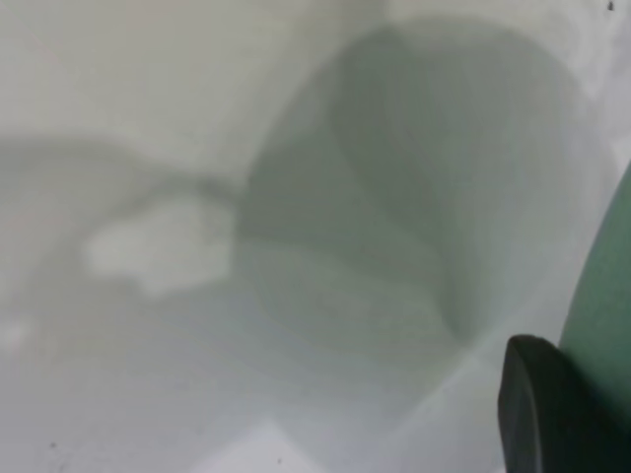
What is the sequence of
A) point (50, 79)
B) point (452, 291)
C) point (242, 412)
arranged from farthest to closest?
point (452, 291) > point (242, 412) > point (50, 79)

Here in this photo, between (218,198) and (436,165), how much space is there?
3.71 inches

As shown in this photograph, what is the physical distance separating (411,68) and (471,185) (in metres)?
0.056

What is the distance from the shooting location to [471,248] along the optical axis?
25.9cm

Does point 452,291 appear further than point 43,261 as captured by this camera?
Yes

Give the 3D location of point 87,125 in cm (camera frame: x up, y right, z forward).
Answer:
(3.6, -7.2, 18.6)

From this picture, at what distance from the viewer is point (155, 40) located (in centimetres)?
19.3

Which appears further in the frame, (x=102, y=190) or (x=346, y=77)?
(x=346, y=77)

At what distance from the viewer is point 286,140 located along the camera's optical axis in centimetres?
21.6

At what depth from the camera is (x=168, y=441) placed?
0.203m

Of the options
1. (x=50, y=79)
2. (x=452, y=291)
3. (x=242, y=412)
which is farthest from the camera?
(x=452, y=291)

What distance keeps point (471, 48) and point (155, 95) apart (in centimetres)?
13.4

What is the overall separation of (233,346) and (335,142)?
0.083m

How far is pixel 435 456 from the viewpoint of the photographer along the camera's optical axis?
257 millimetres

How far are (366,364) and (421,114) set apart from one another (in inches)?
4.02

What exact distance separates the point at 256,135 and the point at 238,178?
0.017 meters

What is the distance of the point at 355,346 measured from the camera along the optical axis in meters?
0.234

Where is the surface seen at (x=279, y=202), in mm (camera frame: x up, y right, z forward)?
(15, -15, 216)

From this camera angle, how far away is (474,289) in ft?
0.857

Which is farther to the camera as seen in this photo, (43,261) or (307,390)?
(307,390)

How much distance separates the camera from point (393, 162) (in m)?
0.238

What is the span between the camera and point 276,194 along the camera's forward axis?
21.5 cm

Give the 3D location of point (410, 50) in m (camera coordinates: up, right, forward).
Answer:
(0.076, 0.035, 0.239)
